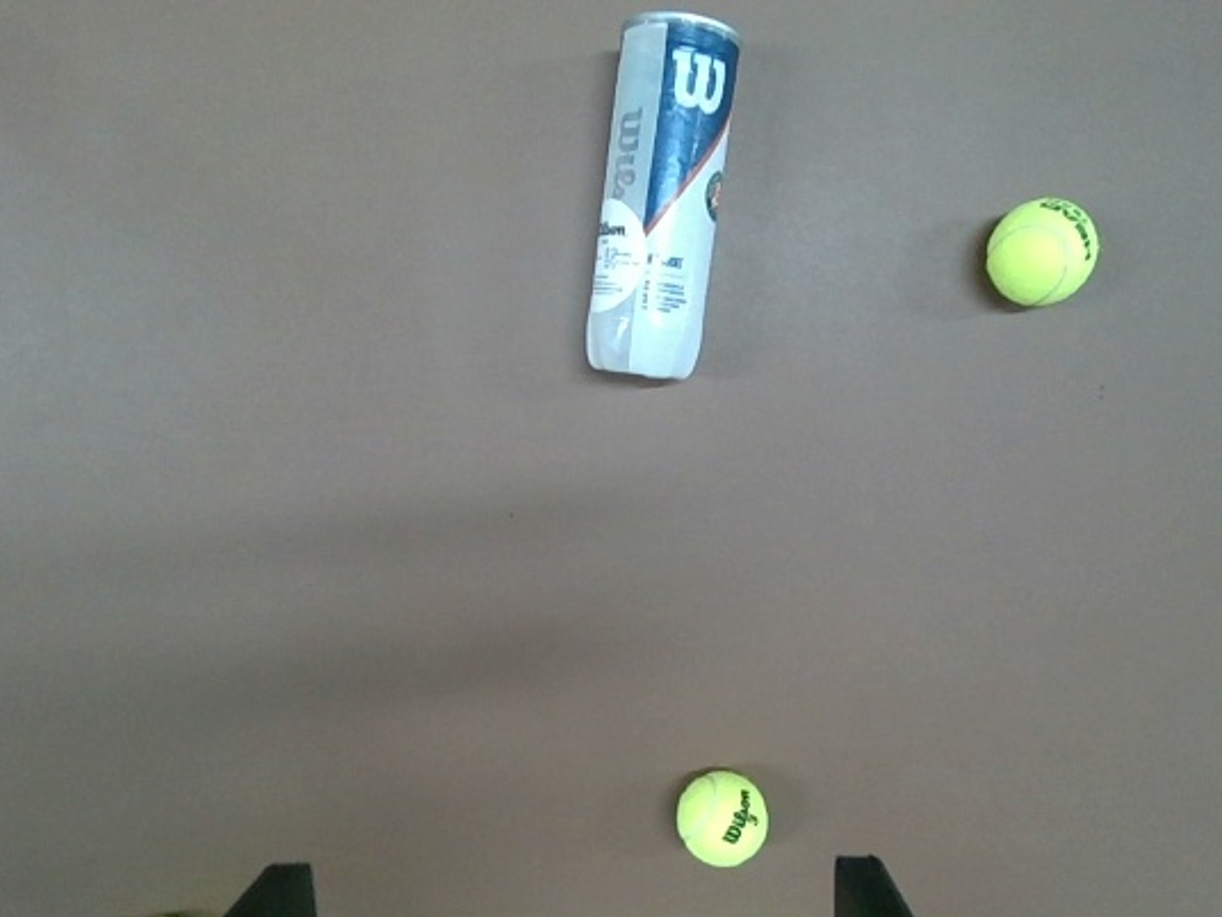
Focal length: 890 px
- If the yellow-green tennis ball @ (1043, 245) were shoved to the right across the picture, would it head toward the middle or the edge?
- the edge
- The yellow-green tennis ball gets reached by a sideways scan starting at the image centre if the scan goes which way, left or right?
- right
